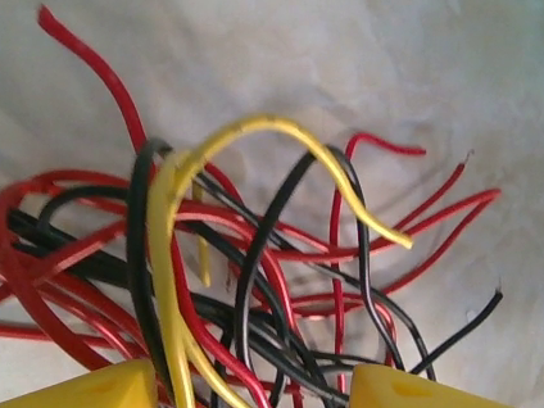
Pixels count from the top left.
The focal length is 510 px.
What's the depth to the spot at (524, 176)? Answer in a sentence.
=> Looking through the camera, the spot at (524, 176) is about 26.1 cm away.
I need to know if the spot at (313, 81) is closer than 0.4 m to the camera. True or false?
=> True.
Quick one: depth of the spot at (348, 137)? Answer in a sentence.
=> The spot at (348, 137) appears at a camera distance of 19.6 cm.
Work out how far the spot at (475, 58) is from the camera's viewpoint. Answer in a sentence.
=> From the lens, the spot at (475, 58) is about 23.3 cm away.
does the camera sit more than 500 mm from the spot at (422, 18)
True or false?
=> False.
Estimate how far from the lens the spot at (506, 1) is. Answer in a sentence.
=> From the lens, the spot at (506, 1) is about 24.1 cm away.
